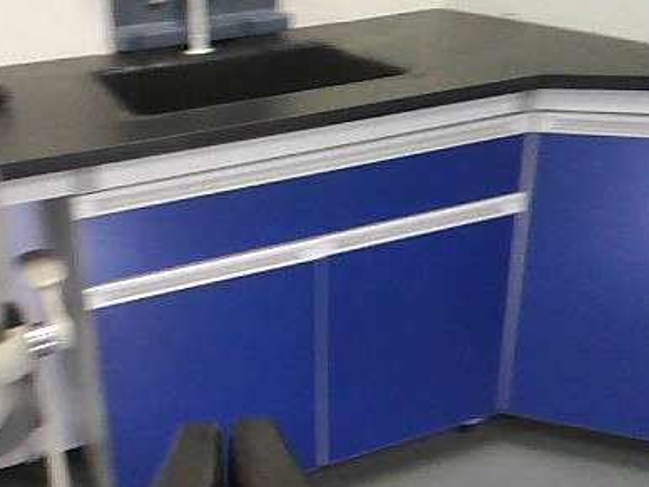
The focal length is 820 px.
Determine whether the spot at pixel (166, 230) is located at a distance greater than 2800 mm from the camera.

No

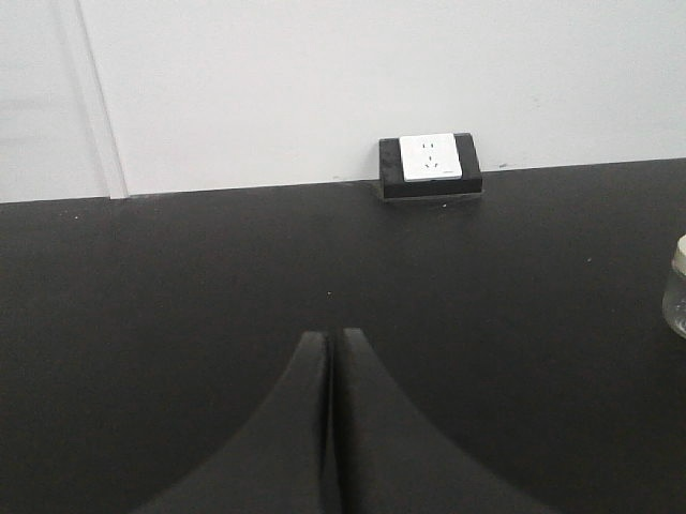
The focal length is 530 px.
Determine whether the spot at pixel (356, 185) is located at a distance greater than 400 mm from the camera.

Yes

